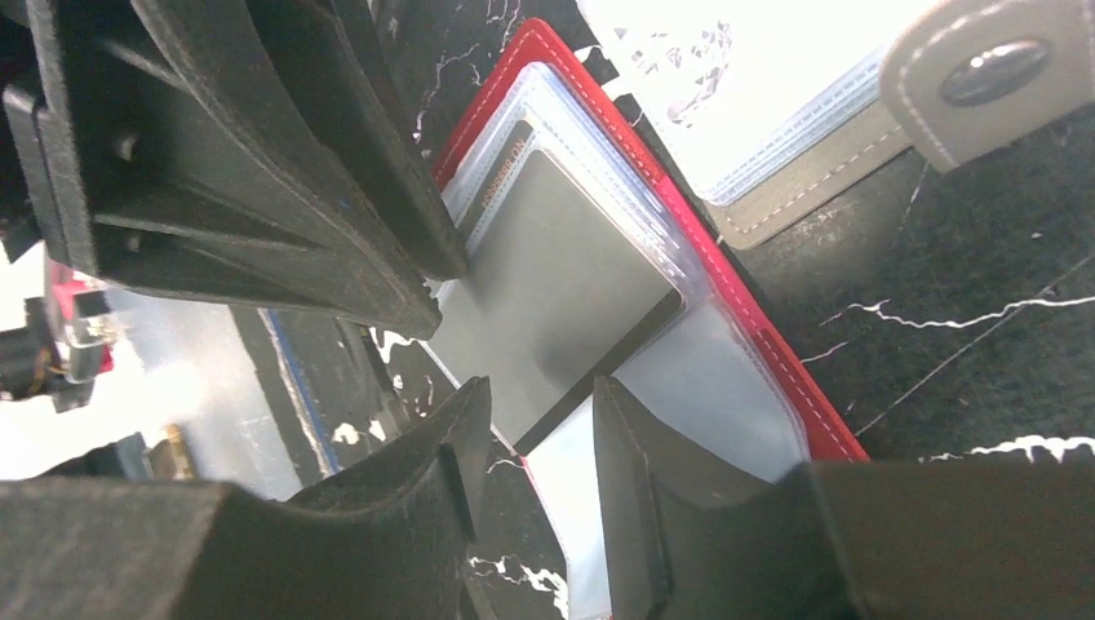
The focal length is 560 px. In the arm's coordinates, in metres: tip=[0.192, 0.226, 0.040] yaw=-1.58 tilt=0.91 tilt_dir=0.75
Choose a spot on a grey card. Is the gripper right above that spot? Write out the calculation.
Grey card: pixel (561, 302)
Spot straight below the gripper: (557, 366)
Offset right in the image ≈ 0.003 m
Offset up in the image ≈ 0.020 m
Image right, in the arm's axes = (cos(yaw), sin(yaw)) = (cos(-1.58), sin(-1.58)) = (-0.009, -1.000)
Image up, in the arm's axes = (-sin(yaw), cos(yaw)) = (1.000, -0.009)
Move = offset right · image right + offset up · image up = 0.003 · (-0.009, -1.000) + 0.020 · (1.000, -0.009) = (0.020, -0.003) m
New position = tip + move = (0.192, 0.226) + (0.020, -0.003) = (0.212, 0.223) m
Distance to move = √(0.020² + (-0.003)²) = 0.02022 m
Lined up (within 0.02 m)? 0.02022 ≥ 0.02, so no
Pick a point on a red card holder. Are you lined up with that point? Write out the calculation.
Red card holder: pixel (537, 45)
Spot straight below the gripper: (557, 366)
Offset right in the image ≈ -0.013 m
Offset up in the image ≈ 0.088 m
Image right, in the arm's axes = (cos(yaw), sin(yaw)) = (cos(-1.58), sin(-1.58)) = (-0.009, -1.000)
Image up, in the arm's axes = (-sin(yaw), cos(yaw)) = (1.000, -0.009)
Move = offset right · image right + offset up · image up = -0.013 · (-0.009, -1.000) + 0.088 · (1.000, -0.009) = (0.088, 0.012) m
New position = tip + move = (0.192, 0.226) + (0.088, 0.012) = (0.280, 0.238) m
Distance to move = √(0.088² + 0.012²) = 0.089 m
Lined up (within 0.02 m)? 0.089 ≥ 0.02, so no
